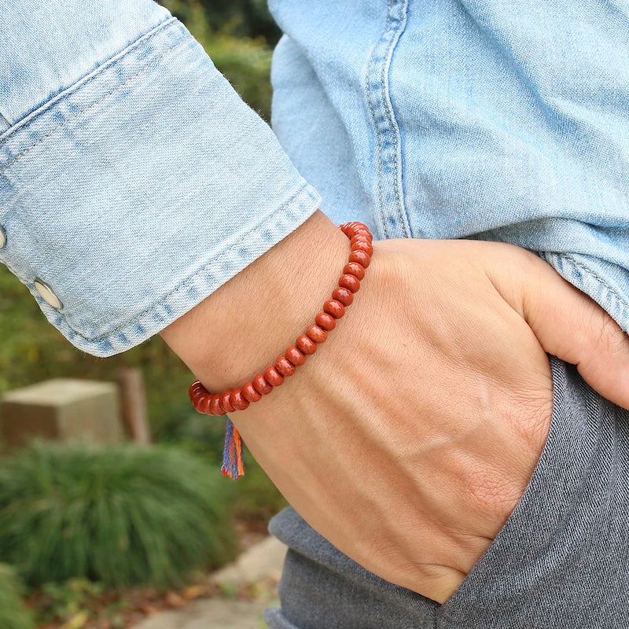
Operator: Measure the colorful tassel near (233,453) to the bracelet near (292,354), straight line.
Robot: 0.059 metres
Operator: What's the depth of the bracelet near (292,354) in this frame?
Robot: 0.317 metres
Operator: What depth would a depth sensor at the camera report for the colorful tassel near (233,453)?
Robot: 0.361 metres
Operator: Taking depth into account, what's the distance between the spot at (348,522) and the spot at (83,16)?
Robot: 0.169 metres
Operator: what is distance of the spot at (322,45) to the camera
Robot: 0.362 metres
